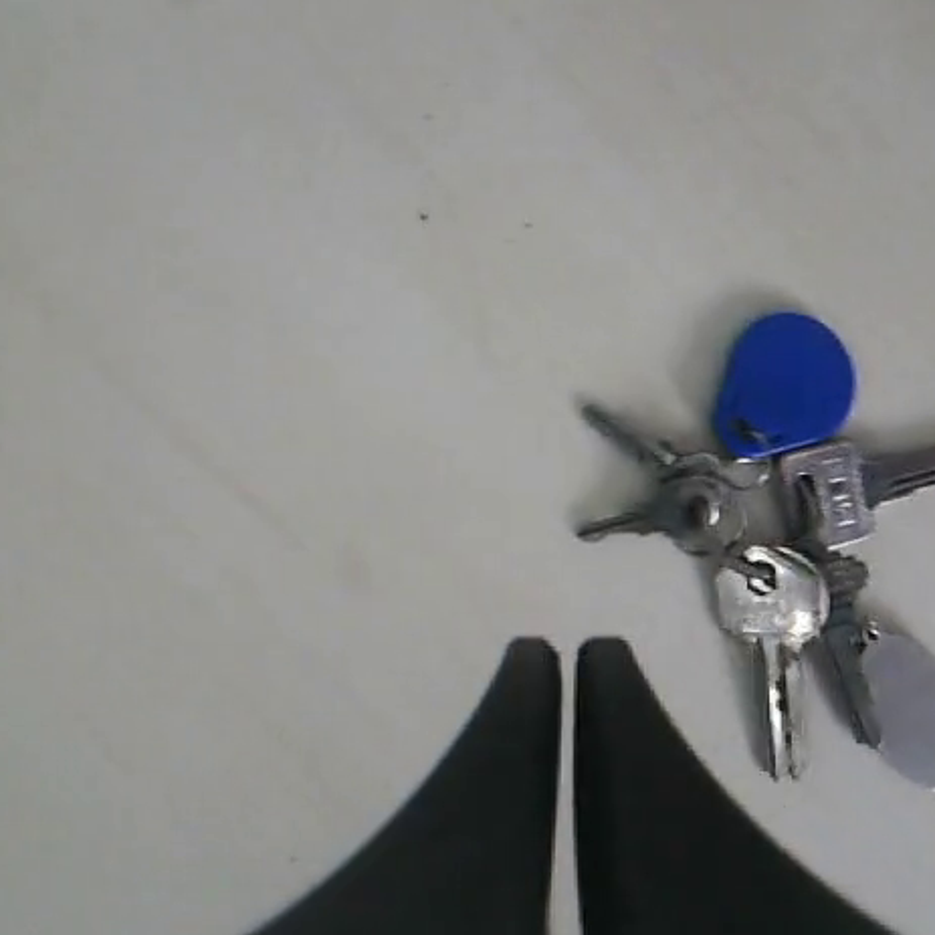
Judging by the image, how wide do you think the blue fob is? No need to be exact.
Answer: ~0.03 metres.
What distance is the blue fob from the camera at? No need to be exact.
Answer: ~0.23 metres.
